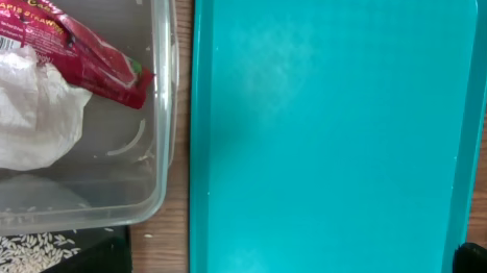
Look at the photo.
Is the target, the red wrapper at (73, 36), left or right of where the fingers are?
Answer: left
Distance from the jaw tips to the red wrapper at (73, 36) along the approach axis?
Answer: 165 millimeters
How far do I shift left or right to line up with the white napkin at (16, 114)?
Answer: left 176 millimeters
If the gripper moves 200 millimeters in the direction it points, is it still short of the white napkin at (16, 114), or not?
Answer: no
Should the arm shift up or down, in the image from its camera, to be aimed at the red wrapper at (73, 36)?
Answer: up
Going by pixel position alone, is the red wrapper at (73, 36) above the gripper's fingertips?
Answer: yes
